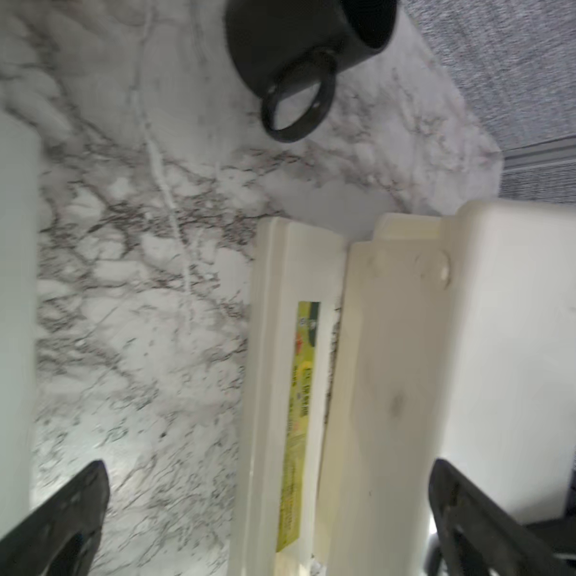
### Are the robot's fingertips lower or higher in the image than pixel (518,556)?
Higher

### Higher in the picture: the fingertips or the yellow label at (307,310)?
The yellow label at (307,310)

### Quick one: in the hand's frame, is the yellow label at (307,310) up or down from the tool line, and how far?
Down: 2.2 in

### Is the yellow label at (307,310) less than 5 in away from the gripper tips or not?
Nope

